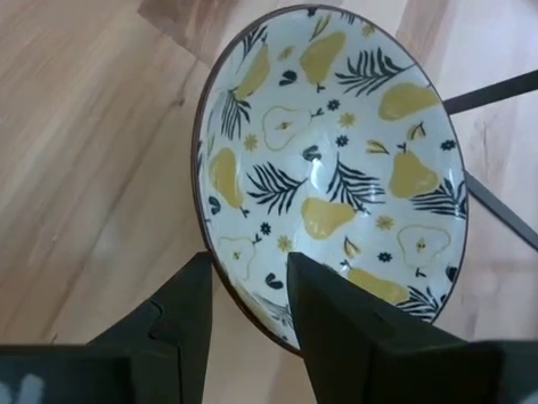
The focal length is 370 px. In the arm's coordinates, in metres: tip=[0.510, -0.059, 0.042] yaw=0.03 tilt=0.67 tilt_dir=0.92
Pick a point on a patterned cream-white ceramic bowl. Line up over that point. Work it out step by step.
Patterned cream-white ceramic bowl: pixel (328, 166)
Spot straight below the gripper: (187, 261)
Gap right in the image ≈ 0.057 m
Gap up in the image ≈ 0.041 m
Image right, in the arm's axes = (cos(yaw), sin(yaw)) = (cos(0.03), sin(0.03)) = (1.000, 0.030)
Image up, in the arm's axes = (-sin(yaw), cos(yaw)) = (-0.030, 1.000)
Move = gap right × image right + gap up × image up = 0.057 × (1.000, 0.030) + 0.041 × (-0.030, 1.000) = (0.056, 0.043) m
Target = tip + move = (0.510, -0.059) + (0.056, 0.043) = (0.566, -0.016) m
Distance to move = √(0.056² + 0.043²) = 0.071 m
Lined up to begin with (within 0.02 m)? 0.071 ≥ 0.02, so no
